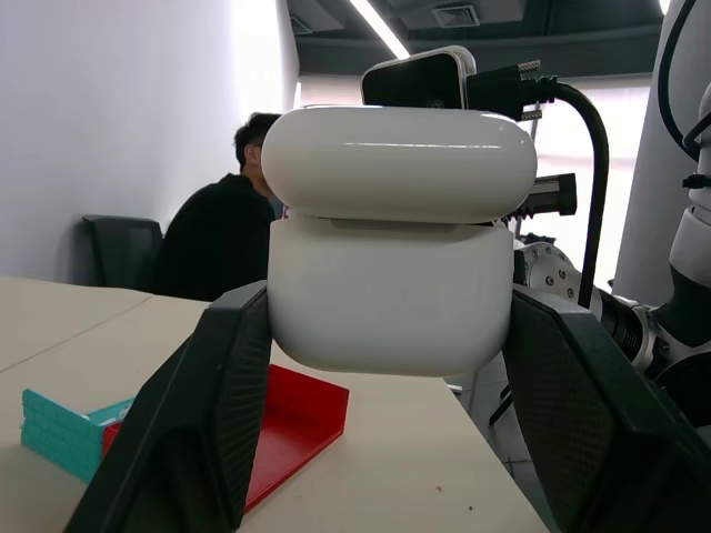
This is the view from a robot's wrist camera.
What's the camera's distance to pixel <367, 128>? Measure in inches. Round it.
roughly 3 inches
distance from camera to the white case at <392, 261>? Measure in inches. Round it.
roughly 3 inches
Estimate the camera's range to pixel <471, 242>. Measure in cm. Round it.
roughly 8 centimetres
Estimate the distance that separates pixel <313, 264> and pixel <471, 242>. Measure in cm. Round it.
roughly 3 centimetres
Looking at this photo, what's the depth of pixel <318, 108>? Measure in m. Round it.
roughly 0.08 metres
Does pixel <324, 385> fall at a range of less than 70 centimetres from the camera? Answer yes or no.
yes
